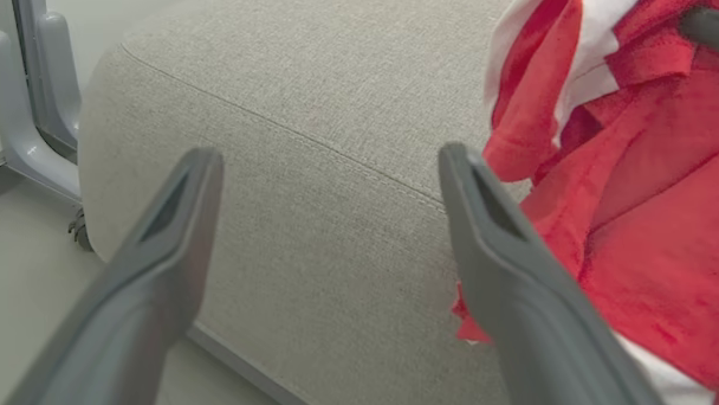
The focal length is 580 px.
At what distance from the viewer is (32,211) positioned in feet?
2.538

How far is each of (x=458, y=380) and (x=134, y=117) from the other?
1.015ft

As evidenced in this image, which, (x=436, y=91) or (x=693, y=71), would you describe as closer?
(x=693, y=71)

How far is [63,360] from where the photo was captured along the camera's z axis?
67 mm

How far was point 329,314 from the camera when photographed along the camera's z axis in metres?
0.416

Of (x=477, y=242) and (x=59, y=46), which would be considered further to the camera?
(x=59, y=46)

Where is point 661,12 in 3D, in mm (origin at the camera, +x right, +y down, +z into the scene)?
(105, -65, 193)

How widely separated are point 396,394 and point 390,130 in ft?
0.596

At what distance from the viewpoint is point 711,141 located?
0.199 m

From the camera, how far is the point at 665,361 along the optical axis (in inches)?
7.72

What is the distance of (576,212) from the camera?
21.4cm

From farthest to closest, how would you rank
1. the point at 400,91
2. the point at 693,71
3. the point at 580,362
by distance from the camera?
the point at 400,91 > the point at 693,71 > the point at 580,362

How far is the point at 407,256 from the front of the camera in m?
0.365

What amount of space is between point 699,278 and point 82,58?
806 millimetres

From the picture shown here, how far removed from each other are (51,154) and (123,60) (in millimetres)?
358

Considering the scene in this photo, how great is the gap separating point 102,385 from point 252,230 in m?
0.358

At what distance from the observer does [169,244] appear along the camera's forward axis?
0.080 metres

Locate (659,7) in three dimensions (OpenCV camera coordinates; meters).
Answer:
(0.104, -0.067, 0.192)

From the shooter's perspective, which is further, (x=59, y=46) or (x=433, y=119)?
(x=59, y=46)

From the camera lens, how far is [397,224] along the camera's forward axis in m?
0.365

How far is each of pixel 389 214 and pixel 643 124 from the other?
0.183m

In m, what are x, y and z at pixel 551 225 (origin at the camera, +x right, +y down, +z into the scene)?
(0.071, 0.008, 0.217)

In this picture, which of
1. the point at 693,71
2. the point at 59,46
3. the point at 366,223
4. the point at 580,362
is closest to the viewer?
the point at 580,362
